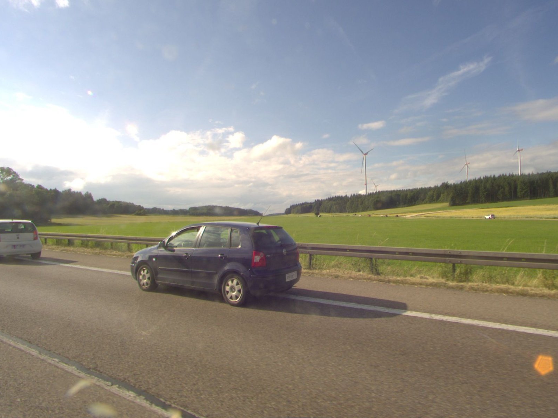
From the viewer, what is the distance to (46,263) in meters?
11.8

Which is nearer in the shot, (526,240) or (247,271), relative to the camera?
(247,271)

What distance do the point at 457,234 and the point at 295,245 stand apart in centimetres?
5701

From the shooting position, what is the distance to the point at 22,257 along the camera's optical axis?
45.6 ft

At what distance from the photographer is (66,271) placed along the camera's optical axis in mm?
10151

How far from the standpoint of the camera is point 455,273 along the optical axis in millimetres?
7669

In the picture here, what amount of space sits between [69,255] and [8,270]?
4.00m

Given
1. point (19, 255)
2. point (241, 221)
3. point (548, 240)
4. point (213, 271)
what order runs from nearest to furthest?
1. point (213, 271)
2. point (241, 221)
3. point (19, 255)
4. point (548, 240)

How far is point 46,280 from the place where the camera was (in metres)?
8.52

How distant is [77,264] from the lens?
1173 cm

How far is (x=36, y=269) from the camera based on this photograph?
1063 cm

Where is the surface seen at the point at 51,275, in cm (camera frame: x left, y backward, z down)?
(604, -942, 169)

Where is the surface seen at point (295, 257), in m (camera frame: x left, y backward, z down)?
(-0.31, -6.37, 0.87)

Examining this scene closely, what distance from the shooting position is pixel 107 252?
49.0 feet

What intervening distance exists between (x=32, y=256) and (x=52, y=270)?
4.89 m

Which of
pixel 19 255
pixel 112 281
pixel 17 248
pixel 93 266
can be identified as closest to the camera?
pixel 112 281

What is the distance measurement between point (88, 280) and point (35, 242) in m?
6.47

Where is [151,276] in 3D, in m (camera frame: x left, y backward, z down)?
(2.61, -7.16, 1.34)

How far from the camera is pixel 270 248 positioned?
584cm

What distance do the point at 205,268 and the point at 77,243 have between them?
1511 cm

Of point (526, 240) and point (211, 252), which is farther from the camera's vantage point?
point (526, 240)

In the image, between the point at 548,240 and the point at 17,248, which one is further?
the point at 548,240

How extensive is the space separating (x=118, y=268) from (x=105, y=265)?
794 mm
